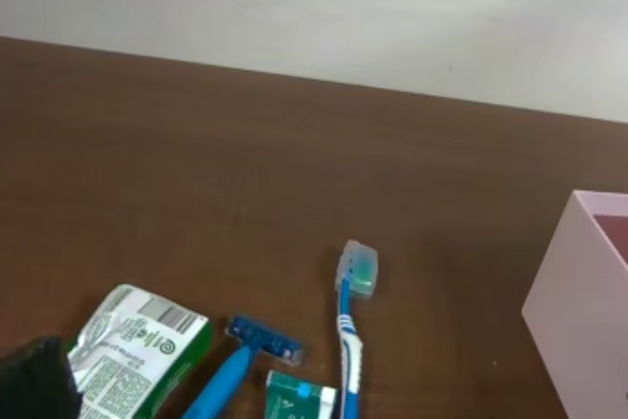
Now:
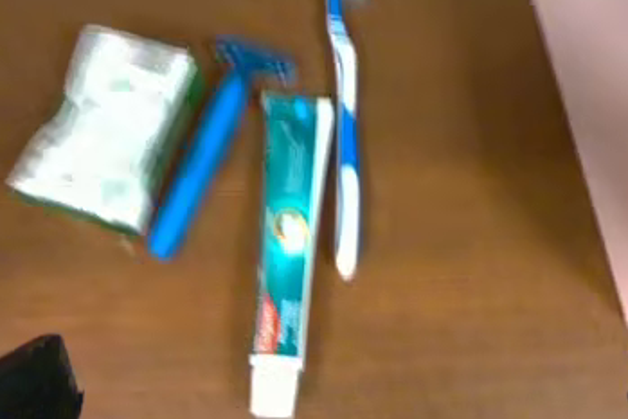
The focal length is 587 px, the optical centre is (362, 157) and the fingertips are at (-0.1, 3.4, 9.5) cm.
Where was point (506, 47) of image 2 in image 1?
[505, 365]
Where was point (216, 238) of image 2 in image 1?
out of view
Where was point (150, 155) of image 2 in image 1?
[143, 401]
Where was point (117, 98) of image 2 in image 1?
[130, 342]
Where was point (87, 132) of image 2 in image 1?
[91, 368]
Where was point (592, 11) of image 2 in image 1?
[587, 321]
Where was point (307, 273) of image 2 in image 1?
out of view
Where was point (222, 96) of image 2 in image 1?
[227, 368]
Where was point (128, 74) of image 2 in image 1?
[147, 325]
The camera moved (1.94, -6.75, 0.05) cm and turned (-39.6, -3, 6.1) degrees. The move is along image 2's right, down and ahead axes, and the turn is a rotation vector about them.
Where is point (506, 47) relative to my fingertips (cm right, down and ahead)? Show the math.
Match in image 1: (505, 365)
Lens distortion: small
Without the rotation = (505, 365) rotated by (39.6, 3, -6.1) degrees = (540, -76)
Shift in y = -76 - 47 = -123 px
Pixels from centre = -76 - 157 = -233 px
Depth = (focal length · move down - pixels from centre · move ahead) / shift = (587 · (-6.75) - (-233) · 0.05) / (-123) = (-3962.25 - (-11.65)) / (-123) = -3950.6 / (-123) = 32.1 cm
Right of the camera = (x - centre x) · depth / focal length = (506 - 362) · 32.1 / 587 = 7.9 cm
Down from the camera = (y - centre y) · depth / focal length = (47 - 157) · 32.1 / 587 = -6.0 cm
Offset = (right, down, depth) - fingertips = (7.9, -6.0, 32.1) - (-0.1, 3.4, 9.5) = (8.0, -9.4, 22.6) cm
Between the fingers? no
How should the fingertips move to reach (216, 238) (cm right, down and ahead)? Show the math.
Match in image 1: out of view, so can't triangulate
Depth by eye ≈ 27.3 cm
Right of the camera = (x - centre x) · depth / focal length = (216 - 362) · 27.3 / 587 = -6.8 cm
Down from the camera = (y - centre y) · depth / focal length = (238 - 157) · 27.3 / 587 = 3.8 cm
Offset = (right, down, depth) - fingertips = (-6.8, 3.8, 27.3) - (-0.1, 3.4, 9.5) = (-6.7, 0.4, 17.8) cm
Between the fingers? no
